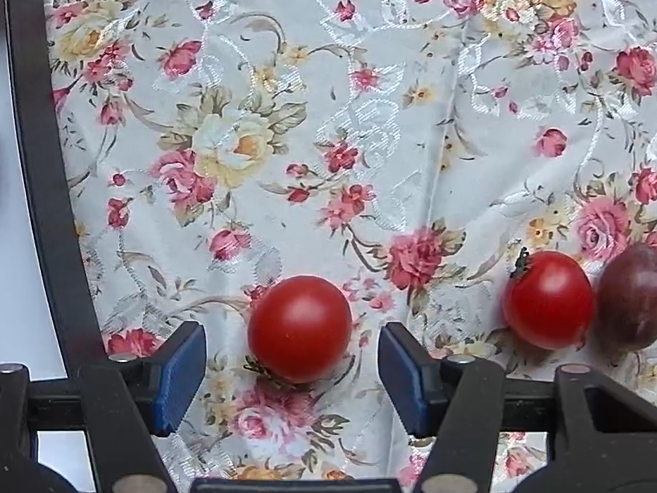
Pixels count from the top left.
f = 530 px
At which pixel can you see a round red tomato, and how far away, in cm? 301,328, 16.1 centimeters
Depth reading at the floral-print tablecloth @ 363,70? Measure in cm. It's about 19.8 centimeters away.
